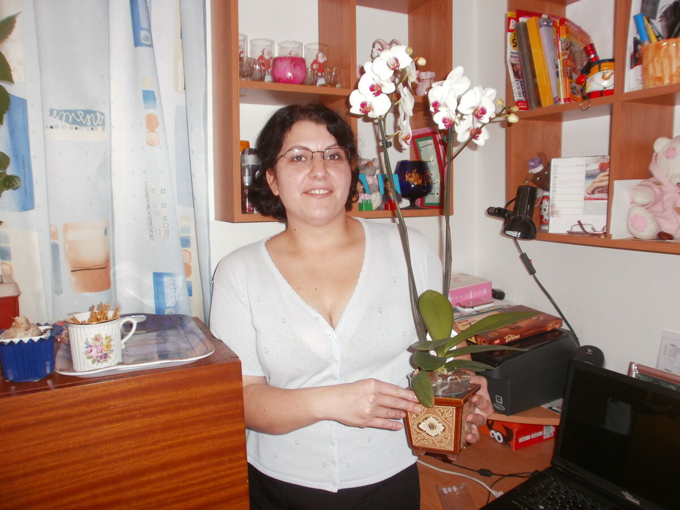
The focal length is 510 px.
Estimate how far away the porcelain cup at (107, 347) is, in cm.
83.5
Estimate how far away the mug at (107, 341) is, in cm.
83.5
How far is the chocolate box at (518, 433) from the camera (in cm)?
134.1
